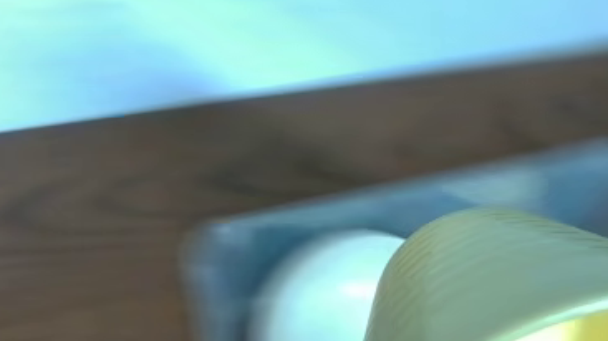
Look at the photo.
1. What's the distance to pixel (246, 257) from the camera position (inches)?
15.6 inches
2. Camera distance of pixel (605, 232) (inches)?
19.4 inches
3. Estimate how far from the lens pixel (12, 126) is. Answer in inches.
22.7 inches
